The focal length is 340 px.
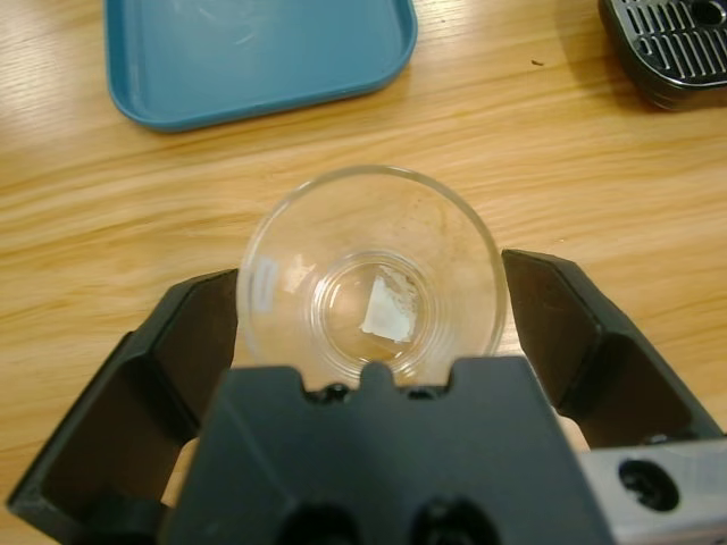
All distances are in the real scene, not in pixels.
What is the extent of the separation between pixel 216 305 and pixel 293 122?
13.0cm

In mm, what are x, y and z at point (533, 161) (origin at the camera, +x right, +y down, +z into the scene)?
(87, -71, 180)

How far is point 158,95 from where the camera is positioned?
18.8 cm

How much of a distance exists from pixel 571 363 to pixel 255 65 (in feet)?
0.70

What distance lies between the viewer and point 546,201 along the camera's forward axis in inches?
6.97

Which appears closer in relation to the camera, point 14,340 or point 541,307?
point 541,307

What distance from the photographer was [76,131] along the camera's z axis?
18.8cm

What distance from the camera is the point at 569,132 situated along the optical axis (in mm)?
182

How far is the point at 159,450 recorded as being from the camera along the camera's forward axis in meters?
0.08

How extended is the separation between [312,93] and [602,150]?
157 millimetres

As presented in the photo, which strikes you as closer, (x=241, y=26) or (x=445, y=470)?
(x=445, y=470)

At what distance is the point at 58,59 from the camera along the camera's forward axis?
0.19 metres

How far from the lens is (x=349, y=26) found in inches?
7.48

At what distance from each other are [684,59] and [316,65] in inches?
7.32

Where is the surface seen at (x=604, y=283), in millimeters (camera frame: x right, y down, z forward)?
(119, -6, 171)

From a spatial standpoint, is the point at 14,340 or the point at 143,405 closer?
the point at 143,405

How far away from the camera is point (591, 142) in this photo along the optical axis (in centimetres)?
18.1

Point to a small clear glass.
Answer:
(370, 273)
